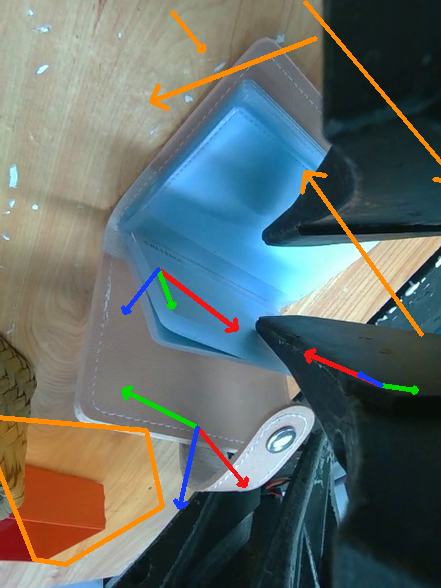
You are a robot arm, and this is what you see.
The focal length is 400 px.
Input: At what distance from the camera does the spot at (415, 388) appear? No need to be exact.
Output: ~0.07 meters
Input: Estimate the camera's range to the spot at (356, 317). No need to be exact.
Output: ~0.25 meters
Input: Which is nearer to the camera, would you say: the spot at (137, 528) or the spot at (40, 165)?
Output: the spot at (40, 165)
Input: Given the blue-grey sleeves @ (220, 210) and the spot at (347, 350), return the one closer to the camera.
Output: the spot at (347, 350)
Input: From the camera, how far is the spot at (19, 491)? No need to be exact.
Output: ~0.16 meters
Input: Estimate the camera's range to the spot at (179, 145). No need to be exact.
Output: ~0.14 meters
